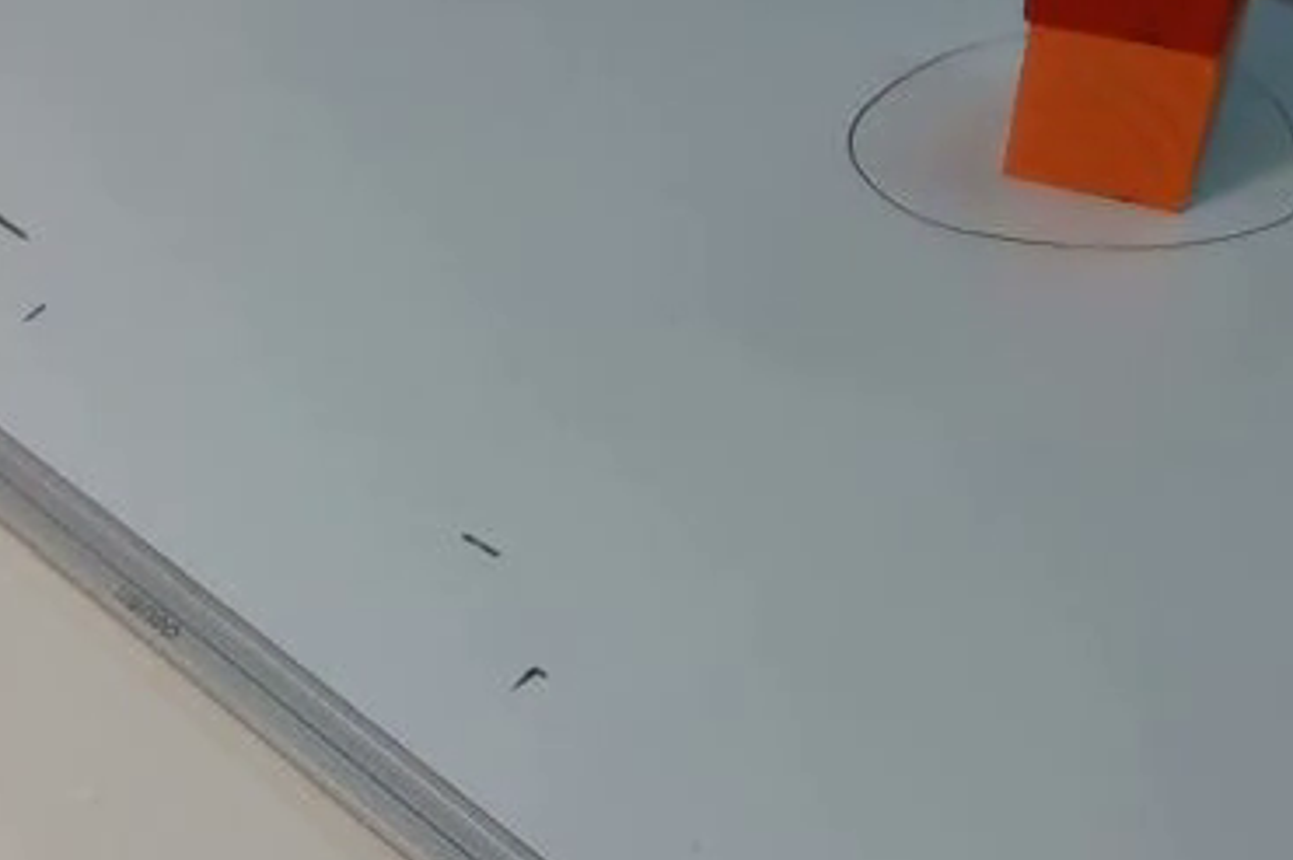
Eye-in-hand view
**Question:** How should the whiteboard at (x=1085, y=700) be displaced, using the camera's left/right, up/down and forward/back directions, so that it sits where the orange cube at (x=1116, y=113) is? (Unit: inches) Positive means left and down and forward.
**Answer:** (-1.0, -5.8, 3.2)

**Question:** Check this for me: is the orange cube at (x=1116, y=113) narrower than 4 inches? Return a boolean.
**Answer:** True

